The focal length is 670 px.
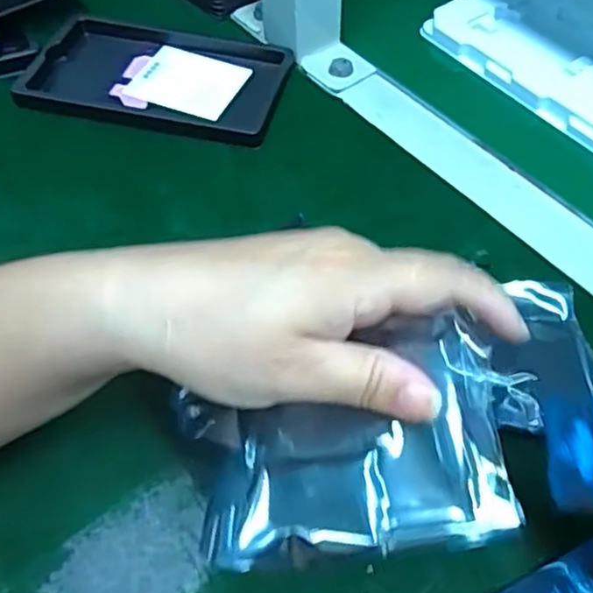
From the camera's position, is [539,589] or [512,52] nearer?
[539,589]

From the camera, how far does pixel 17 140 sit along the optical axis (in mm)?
426

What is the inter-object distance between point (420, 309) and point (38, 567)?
181 millimetres

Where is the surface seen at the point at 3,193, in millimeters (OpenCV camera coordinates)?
(-164, -60, 396)

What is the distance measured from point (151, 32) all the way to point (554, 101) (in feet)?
0.932

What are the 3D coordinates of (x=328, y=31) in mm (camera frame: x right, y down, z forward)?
(23, -187, 460)

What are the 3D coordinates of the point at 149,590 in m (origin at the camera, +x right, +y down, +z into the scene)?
(-0.055, 0.112, 0.278)

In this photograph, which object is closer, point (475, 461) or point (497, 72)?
point (475, 461)

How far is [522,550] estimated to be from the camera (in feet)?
0.911

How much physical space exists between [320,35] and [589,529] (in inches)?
13.70

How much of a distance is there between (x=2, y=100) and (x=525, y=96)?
0.345 metres

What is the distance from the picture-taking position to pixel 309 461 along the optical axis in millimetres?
244

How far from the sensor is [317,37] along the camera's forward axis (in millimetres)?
457

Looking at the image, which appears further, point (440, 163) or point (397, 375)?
point (440, 163)

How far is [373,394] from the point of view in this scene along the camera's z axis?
0.227 meters

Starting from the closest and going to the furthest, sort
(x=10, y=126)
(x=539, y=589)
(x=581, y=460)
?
(x=581, y=460) → (x=539, y=589) → (x=10, y=126)

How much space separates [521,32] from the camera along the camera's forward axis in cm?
48.8

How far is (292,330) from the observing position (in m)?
0.215

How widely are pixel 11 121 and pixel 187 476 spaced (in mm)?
265

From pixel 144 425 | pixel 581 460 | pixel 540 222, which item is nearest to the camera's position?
pixel 581 460

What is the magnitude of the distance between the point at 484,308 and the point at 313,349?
6.3 centimetres

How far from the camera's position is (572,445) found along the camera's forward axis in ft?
0.709

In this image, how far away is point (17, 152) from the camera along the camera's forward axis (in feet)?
1.376
